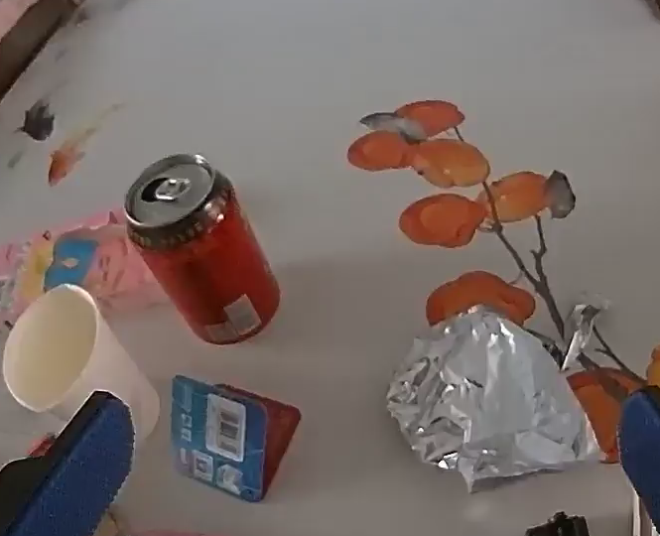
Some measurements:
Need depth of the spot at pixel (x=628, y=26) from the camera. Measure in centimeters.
53.8 centimeters
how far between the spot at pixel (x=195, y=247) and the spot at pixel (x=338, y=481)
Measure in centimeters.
15.0 centimeters
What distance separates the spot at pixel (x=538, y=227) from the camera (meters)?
0.404 meters
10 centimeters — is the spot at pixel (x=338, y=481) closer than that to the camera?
No
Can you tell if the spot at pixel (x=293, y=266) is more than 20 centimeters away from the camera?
Yes
